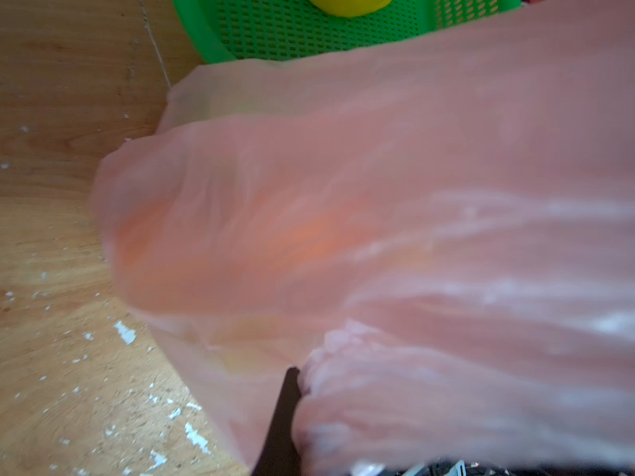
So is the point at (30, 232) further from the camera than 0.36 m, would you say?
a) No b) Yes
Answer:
a)
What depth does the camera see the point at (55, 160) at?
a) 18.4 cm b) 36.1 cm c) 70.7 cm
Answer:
a)
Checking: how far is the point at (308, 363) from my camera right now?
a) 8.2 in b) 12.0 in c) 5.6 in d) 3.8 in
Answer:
d)
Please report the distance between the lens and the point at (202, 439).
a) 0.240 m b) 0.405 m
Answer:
a)
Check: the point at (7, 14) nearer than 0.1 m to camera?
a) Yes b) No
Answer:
b)
